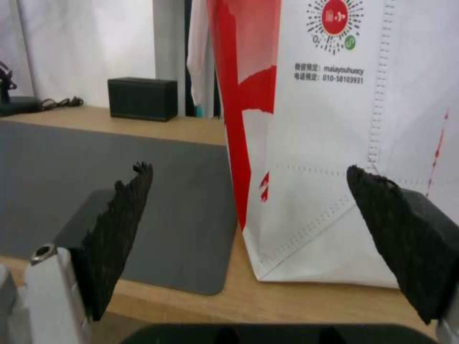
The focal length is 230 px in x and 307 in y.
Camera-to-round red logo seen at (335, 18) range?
approx. 7.5 inches

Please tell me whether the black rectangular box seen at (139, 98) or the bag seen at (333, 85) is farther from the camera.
the black rectangular box

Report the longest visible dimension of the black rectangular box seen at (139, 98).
approx. 8.9 inches

